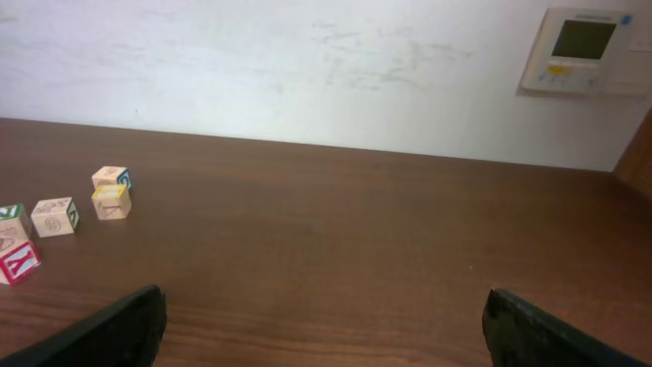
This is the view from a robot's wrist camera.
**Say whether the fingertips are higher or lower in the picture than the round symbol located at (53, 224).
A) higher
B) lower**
B

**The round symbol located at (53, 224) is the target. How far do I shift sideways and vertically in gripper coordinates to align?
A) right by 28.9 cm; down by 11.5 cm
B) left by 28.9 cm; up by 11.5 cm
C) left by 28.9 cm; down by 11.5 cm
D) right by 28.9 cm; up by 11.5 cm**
C

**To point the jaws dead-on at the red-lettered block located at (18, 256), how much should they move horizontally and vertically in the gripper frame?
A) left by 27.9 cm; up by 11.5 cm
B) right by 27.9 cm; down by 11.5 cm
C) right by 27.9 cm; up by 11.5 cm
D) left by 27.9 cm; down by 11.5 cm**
D

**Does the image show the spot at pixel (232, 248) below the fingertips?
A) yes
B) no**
B

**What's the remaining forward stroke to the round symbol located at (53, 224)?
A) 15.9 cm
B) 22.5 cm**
B

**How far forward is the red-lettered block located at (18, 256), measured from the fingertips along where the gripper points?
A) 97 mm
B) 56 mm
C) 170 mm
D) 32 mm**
C

